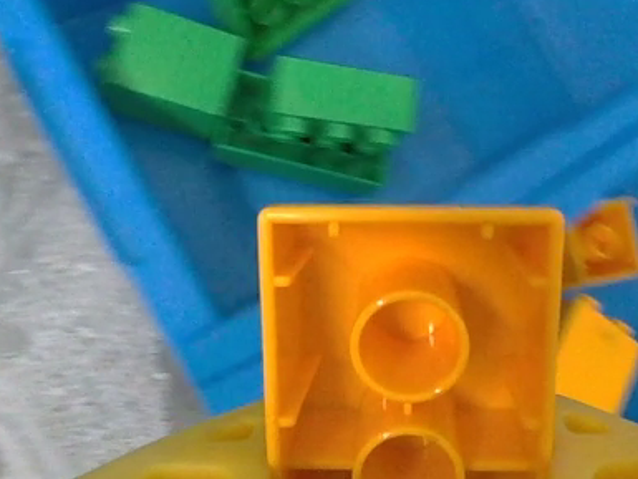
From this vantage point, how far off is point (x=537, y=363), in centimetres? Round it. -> 7 centimetres
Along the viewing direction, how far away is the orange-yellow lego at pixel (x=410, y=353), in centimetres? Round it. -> 7 centimetres
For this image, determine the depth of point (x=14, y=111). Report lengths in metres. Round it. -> 0.25 metres
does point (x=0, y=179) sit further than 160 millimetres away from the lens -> Yes
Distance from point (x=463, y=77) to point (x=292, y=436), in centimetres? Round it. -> 25 centimetres
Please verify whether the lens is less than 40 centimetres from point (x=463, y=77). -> Yes
